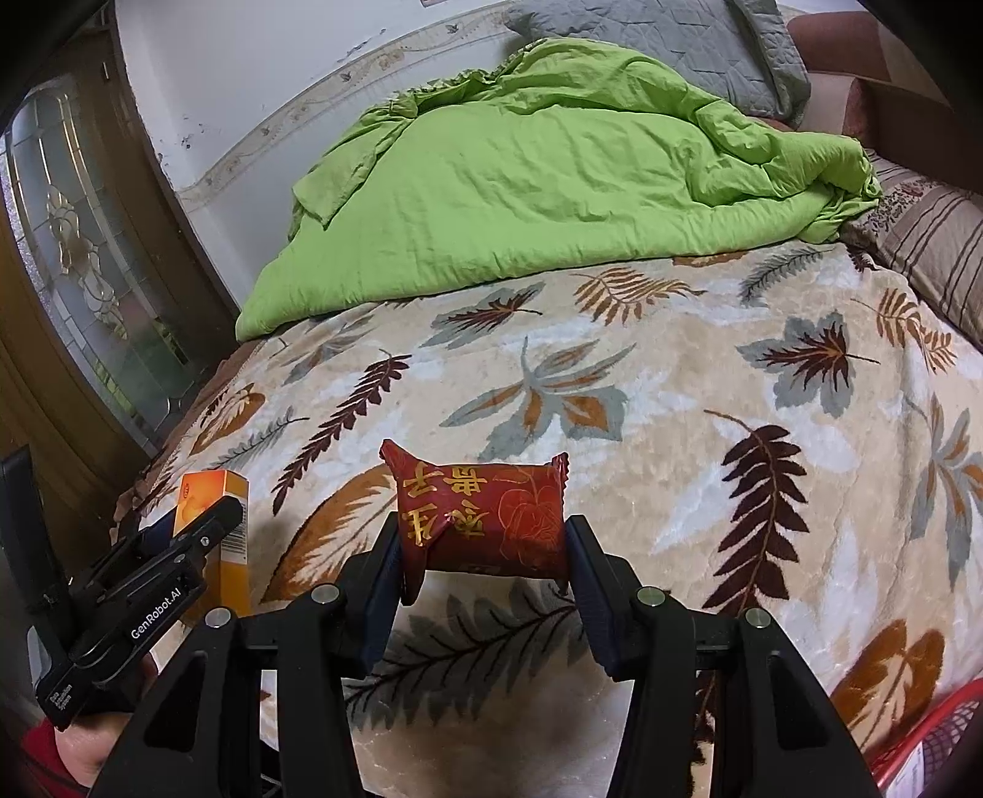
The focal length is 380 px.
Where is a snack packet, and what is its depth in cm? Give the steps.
Pixel: (486, 522)
Edges: (399, 521), (563, 501)
Size in pixels = √((563 - 399)² + (521 - 501)²) = 165 px
Real size ≈ 5.1 cm
Distance = focal length × real size / size in pixels = 380 × 5.1 / 165 = 11.7 cm
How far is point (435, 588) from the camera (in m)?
0.20
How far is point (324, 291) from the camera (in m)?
0.60
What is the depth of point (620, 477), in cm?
22.1
